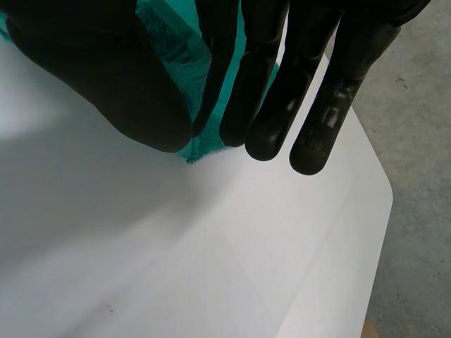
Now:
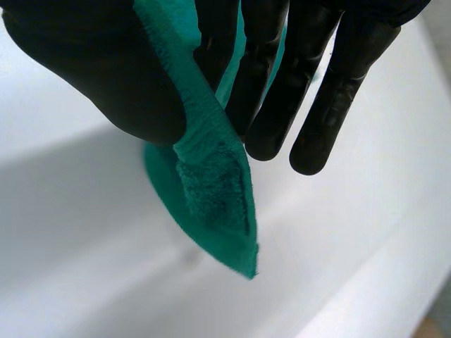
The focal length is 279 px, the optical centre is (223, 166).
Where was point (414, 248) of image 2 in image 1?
[349, 245]
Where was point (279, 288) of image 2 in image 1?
[229, 316]
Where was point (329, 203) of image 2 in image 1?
[270, 207]
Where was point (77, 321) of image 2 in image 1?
out of view
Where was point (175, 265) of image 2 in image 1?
[85, 314]
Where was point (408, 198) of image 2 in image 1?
[337, 196]
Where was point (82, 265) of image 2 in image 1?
out of view
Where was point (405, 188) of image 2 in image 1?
[334, 186]
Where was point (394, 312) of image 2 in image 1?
[343, 315]
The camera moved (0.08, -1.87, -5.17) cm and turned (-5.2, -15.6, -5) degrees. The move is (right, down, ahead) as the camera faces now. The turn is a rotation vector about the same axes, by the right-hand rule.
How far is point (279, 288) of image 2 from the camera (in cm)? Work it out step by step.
Same point in image 1: (229, 316)
Lens distortion: small
Corrected for the turn = (229, 316) rotated by (5.2, 15.6, 5) degrees = (293, 293)
Disparity in x = 293 - 279 = 14 px
Pixels from centre = 293 - 223 = 70 px
Depth = (focal length · move right - pixels from centre · move ahead) / disparity = (279 · 0.08 - 70 · (-5.17)) / 14 = (22.32 - (-361.9)) / 14 = 384.22 / 14 = 27.4 cm
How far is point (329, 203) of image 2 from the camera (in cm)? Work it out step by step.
Same point in image 1: (270, 207)
Lens distortion: small
Corrected for the turn = (270, 207) rotated by (5.2, 15.6, 5) degrees = (350, 191)
Disparity in x = 350 - 329 = 21 px
Pixels from centre = 350 - 223 = 127 px
Depth = (focal length · move right - pixels from centre · move ahead) / disparity = (279 · 0.08 - 127 · (-5.17)) / 21 = (22.32 - (-656.59)) / 21 = 678.91 / 21 = 32.3 cm
